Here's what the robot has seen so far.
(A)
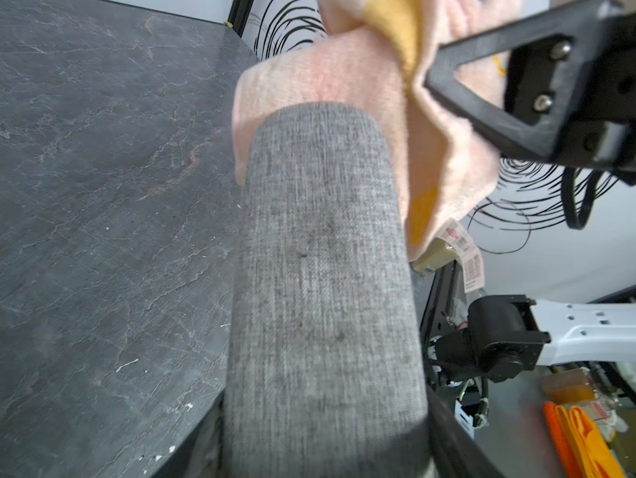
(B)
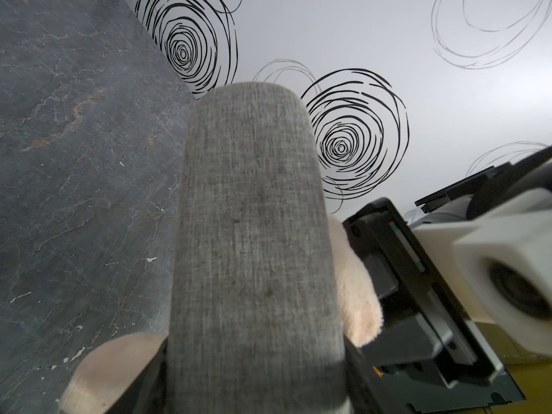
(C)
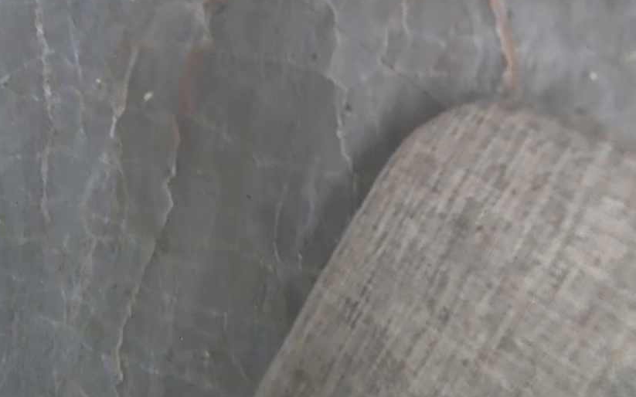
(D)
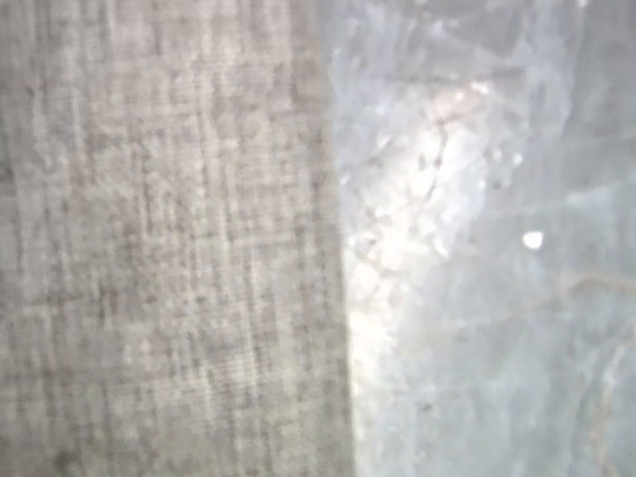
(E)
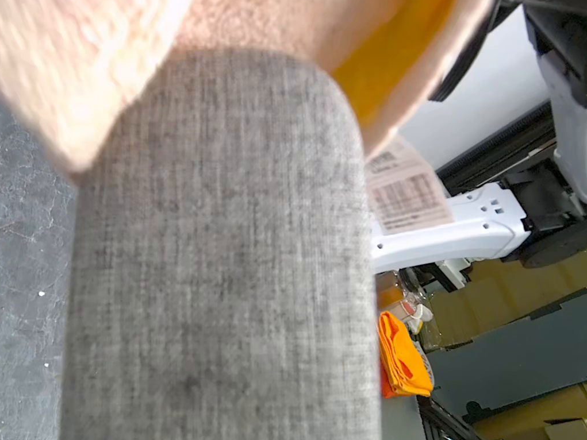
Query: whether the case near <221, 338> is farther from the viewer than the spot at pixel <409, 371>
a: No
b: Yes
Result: a
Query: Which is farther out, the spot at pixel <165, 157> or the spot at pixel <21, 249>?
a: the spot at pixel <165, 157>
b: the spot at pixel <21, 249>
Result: b
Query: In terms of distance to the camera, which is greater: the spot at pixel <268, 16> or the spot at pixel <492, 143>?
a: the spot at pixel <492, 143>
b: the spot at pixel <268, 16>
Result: a
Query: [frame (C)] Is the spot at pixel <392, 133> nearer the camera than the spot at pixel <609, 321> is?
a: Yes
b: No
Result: b
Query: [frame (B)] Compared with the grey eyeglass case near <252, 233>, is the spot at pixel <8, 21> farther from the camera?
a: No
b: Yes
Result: b
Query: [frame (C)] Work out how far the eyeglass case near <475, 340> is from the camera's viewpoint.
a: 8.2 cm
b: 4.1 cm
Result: a
